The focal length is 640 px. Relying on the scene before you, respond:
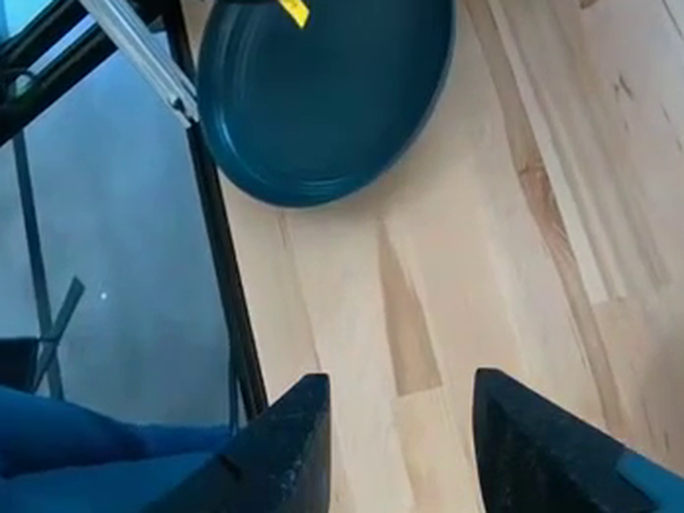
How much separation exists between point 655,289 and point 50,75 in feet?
1.752

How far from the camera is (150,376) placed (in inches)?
66.64

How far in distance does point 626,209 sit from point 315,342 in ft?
0.682

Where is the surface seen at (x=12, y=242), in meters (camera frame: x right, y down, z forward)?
(-1.093, -0.044, 2.119)

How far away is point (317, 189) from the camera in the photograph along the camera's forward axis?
1.375ft

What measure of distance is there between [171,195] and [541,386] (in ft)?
4.865

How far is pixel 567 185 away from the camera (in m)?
0.346

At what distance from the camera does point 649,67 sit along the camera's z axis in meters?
0.329

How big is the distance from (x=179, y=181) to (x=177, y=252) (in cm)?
18.6

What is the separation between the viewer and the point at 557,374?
0.340 meters

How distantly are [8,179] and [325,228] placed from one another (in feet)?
6.804

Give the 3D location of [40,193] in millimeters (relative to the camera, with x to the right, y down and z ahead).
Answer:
(-968, -200, 2057)

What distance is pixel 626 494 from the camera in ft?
0.209

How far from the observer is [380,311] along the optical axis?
40.3cm

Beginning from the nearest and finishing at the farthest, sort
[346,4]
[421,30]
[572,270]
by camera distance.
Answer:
[572,270], [421,30], [346,4]

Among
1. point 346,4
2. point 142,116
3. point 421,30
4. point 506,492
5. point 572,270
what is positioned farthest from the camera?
point 142,116

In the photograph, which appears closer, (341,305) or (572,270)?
(572,270)

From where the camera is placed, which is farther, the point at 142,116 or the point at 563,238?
the point at 142,116

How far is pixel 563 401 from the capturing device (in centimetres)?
33.7

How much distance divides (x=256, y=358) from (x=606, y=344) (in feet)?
0.778

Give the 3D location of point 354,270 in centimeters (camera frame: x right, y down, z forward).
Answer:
(0.8, 0.9, 41.6)

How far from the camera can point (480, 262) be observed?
0.370 meters

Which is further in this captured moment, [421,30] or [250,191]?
[250,191]
